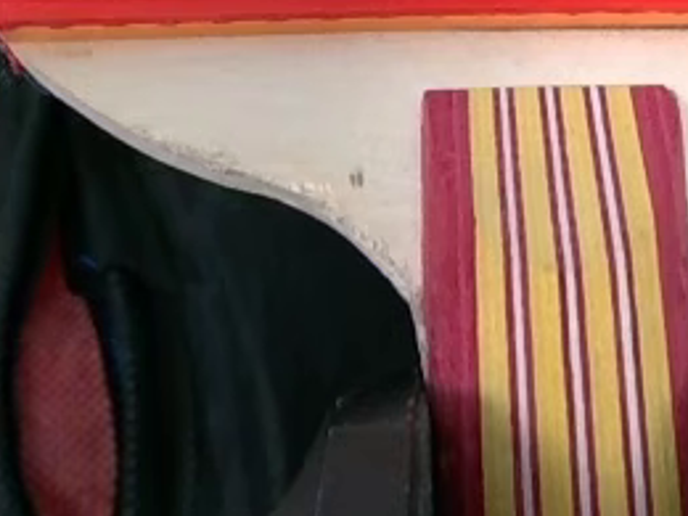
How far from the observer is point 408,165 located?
3.94 inches

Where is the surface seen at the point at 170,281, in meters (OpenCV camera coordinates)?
(-0.022, 0.003, 0.140)

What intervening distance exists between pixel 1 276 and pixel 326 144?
0.057 metres

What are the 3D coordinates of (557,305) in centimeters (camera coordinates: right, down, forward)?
(1.8, 0.4, 8.8)

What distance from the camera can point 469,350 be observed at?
0.087 meters

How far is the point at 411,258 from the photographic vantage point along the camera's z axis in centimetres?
9.6

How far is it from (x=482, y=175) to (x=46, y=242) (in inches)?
2.80

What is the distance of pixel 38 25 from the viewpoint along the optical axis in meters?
0.110

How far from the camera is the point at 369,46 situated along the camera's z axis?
10.4 cm

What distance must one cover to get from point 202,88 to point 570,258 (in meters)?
0.041

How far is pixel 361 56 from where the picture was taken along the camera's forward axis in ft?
0.342

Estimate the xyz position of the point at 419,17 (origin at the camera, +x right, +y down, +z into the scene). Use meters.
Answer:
(0.008, -0.024, 0.105)

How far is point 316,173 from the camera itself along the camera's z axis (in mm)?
102

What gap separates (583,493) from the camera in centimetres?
8.0

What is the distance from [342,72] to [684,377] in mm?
44

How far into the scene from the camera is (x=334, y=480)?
0.073 meters

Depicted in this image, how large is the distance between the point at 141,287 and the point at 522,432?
2.82 inches
